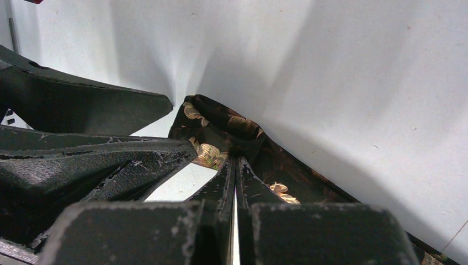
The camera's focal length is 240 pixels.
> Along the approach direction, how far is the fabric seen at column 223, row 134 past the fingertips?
6 millimetres
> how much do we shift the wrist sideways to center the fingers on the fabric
left 7 millimetres
